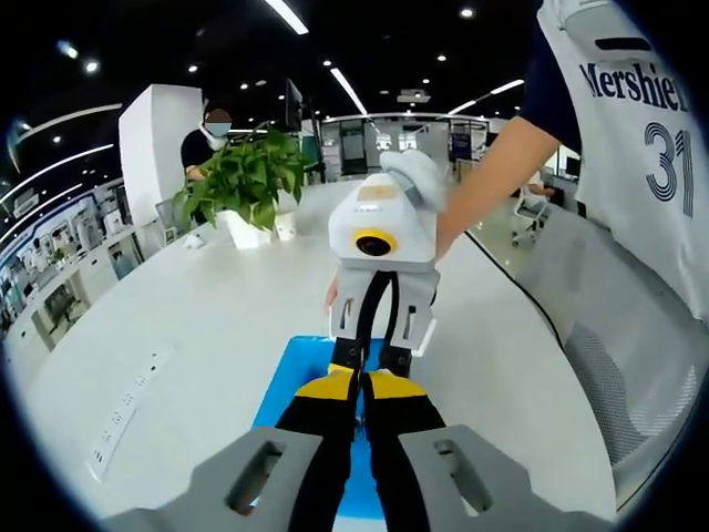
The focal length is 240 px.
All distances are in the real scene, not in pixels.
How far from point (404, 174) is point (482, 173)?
0.444 ft

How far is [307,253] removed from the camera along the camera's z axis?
1.808 feet

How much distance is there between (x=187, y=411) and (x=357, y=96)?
5.680 metres

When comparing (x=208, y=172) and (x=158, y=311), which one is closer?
(x=158, y=311)

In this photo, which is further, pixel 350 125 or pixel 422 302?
pixel 350 125

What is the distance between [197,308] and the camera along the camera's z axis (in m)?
0.371

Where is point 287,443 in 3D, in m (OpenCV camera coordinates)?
(-0.019, 0.049, 0.049)

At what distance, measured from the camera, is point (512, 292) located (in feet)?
1.116

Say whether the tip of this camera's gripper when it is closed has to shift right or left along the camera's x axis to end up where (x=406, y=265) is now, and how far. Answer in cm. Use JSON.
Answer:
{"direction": "right", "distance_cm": 3.2}

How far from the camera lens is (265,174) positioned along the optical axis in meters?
0.443

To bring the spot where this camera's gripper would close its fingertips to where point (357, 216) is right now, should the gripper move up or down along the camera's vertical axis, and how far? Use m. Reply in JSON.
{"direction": "up", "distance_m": 0.088}

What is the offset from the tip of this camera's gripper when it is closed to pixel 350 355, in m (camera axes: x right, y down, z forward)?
(-0.009, 0.008, 0.052)

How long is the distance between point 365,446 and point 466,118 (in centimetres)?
638.1

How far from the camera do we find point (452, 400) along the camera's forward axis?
197 mm

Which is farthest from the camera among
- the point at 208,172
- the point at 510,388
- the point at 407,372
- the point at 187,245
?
the point at 187,245

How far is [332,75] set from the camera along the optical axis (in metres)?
3.063

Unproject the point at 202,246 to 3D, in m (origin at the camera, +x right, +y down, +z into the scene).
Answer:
(-0.553, -0.074, 0.698)

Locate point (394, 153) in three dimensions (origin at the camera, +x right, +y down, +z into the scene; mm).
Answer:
(26, -80, 149)

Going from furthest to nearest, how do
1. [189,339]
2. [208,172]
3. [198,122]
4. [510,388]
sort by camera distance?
[198,122] > [208,172] > [189,339] > [510,388]

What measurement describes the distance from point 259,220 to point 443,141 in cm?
566.1

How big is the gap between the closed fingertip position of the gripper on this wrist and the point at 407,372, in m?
0.052

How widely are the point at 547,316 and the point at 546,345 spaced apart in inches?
2.76

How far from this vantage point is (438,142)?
4.809 meters

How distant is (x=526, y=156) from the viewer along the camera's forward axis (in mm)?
194

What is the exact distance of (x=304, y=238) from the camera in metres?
0.642

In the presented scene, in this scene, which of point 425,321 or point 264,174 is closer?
point 425,321

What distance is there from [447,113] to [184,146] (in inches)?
225.25
